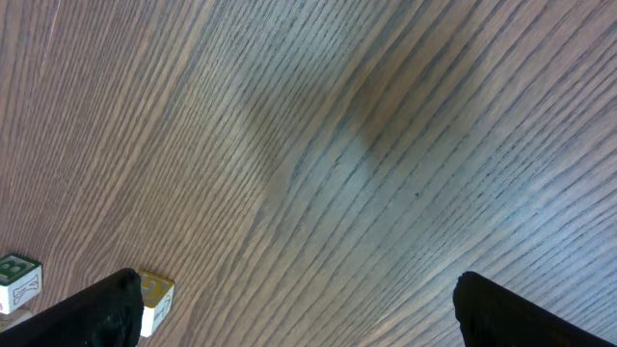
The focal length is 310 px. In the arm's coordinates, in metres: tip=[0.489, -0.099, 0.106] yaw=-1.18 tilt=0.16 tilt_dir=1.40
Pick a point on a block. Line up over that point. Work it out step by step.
Block: pixel (20, 269)
Going straight down, the gripper lands at: (329, 169)
Gap right in the image ≈ -0.255 m
Gap up in the image ≈ -0.101 m
Image right, in the arm's axes = (cos(yaw), sin(yaw)) = (cos(-1.18), sin(-1.18)) = (0.381, -0.925)
Image up, in the arm's axes = (-sin(yaw), cos(yaw)) = (0.925, 0.381)
Move = gap right · image right + gap up · image up = -0.255 · (0.381, -0.925) + (-0.101) · (0.925, 0.381) = (-0.191, 0.197) m
New position = tip + move = (0.489, -0.099) + (-0.191, 0.197) = (0.298, 0.098) m
Length of the move = √((-0.191)² + 0.197²) = 0.274 m
Lined up before moving (within 0.02 m)? 0.274 ≥ 0.02, so no
